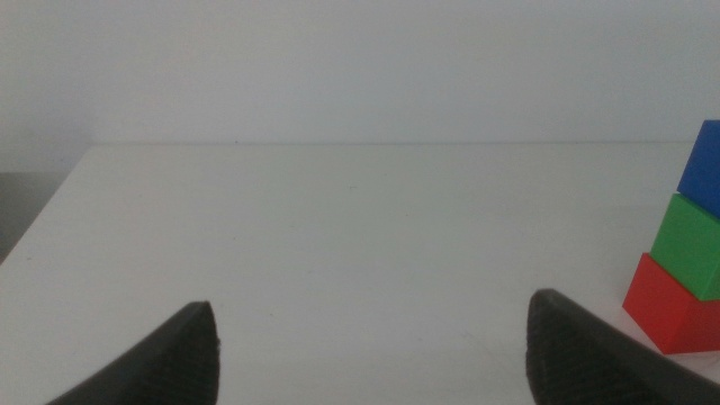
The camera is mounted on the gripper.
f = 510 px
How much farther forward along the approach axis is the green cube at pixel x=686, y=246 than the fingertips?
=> 0.173 m ahead.
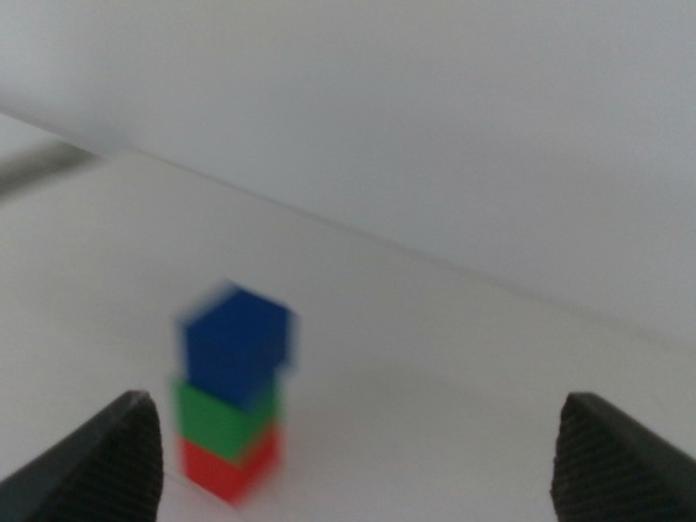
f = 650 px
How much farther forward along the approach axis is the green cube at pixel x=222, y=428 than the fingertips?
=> 0.249 m ahead.
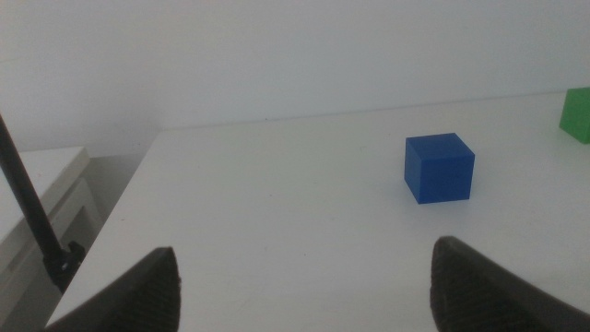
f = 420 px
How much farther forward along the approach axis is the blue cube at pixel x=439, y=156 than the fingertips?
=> 0.256 m ahead.
